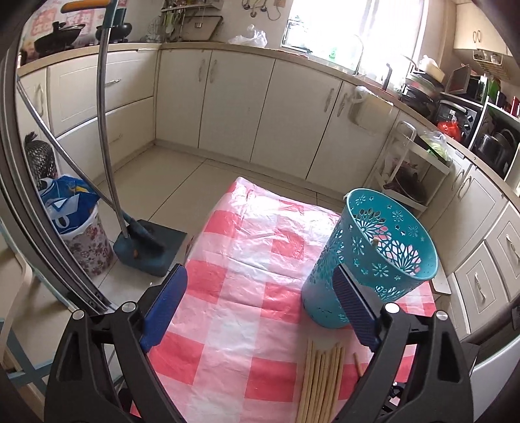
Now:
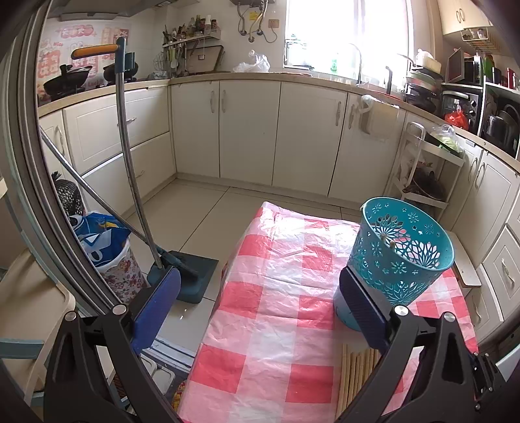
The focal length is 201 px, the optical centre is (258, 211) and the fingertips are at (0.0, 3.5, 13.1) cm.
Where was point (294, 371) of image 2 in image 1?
[255, 365]
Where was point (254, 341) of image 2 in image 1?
[214, 329]
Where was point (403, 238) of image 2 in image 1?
[384, 236]
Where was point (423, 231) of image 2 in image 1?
[406, 232]
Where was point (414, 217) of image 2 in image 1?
[399, 216]
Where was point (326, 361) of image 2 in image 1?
[289, 357]
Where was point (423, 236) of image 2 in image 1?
[405, 237]
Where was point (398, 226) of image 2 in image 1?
[380, 222]
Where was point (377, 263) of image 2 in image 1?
[356, 261]
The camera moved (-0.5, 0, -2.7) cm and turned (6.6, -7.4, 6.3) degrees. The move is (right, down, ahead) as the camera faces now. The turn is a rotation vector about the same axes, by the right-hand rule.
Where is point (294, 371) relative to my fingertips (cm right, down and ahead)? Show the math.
Same point in image 1: (255, 365)
Lens distortion: too large to triangulate
Depth ≈ 18.5 cm
Right of the camera ≈ 4.3 cm
Down from the camera ≈ 19.5 cm
Offset = (right, down, depth) - fingertips = (4.3, 19.5, 18.5) - (0.0, 3.5, 13.1) = (4.3, 16.0, 5.4) cm
Between the fingers? no
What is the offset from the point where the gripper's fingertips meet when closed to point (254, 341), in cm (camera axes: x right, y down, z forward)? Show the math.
Same point in image 1: (214, 329)
Lens distortion: too large to triangulate
Depth ≈ 21.9 cm
Right of the camera ≈ -0.5 cm
Down from the camera ≈ 16.6 cm
Offset = (right, down, depth) - fingertips = (-0.5, 16.6, 21.9) - (0.0, 3.5, 13.1) = (-0.5, 13.1, 8.8) cm
Between the fingers? no
